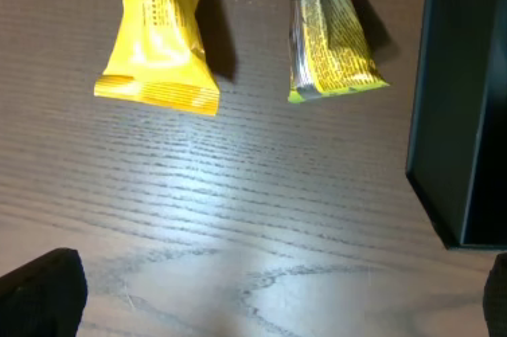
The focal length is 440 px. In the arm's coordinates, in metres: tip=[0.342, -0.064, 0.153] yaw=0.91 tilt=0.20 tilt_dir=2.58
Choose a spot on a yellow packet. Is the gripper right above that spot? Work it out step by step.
Yellow packet: pixel (158, 74)
Going straight down, the gripper lands at: (286, 107)
Error right in the picture ≈ -0.064 m
Error up in the picture ≈ 0.022 m
Picture right, in the arm's axes = (cos(yaw), sin(yaw)) = (cos(0.91), sin(0.91)) = (0.614, 0.790)
Picture up, in the arm's axes = (-sin(yaw), cos(yaw)) = (-0.790, 0.614)
Move = error right × picture right + error up × picture up = -0.064 × (0.614, 0.790) + 0.022 × (-0.790, 0.614) = (-0.057, -0.037) m
Target = tip + move = (0.342, -0.064) + (-0.057, -0.037) = (0.285, -0.101) m
Length of the move = √((-0.057)² + (-0.037)²) = 0.068 m
Lined up (within 0.02 m)? 0.068 ≥ 0.02, so no
